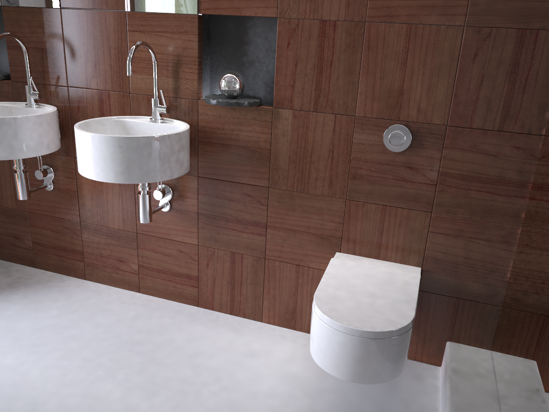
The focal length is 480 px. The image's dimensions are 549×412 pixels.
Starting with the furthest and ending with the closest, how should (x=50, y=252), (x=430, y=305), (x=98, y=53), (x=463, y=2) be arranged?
(x=50, y=252), (x=98, y=53), (x=430, y=305), (x=463, y=2)

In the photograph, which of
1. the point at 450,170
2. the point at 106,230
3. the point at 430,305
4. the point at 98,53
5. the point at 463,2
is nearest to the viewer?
the point at 463,2

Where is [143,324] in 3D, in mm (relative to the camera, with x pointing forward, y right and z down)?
(2071, -571, 515)

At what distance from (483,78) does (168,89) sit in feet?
3.85

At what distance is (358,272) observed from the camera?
1690mm

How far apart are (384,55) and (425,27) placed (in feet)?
0.51

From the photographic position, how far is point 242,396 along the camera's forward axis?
5.55 feet

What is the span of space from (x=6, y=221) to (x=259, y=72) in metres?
1.56

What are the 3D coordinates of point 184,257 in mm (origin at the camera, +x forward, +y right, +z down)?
(2156, -410, 232)

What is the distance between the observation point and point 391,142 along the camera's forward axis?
1.67 metres

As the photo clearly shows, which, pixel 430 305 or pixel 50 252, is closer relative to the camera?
pixel 430 305

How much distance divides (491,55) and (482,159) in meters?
0.34

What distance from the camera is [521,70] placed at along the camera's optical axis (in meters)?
1.50

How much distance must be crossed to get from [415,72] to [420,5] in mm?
211

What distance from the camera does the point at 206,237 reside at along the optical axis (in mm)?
2087

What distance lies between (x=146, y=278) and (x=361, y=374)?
123cm

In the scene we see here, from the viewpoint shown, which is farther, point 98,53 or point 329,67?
point 98,53

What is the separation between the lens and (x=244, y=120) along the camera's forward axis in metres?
1.86

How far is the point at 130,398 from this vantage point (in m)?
1.65

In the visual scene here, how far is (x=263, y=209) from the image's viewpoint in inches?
76.9

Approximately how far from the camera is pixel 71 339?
1942 millimetres

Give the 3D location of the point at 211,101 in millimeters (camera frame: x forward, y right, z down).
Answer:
(1774, -235, -391)

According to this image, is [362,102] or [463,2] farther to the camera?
[362,102]
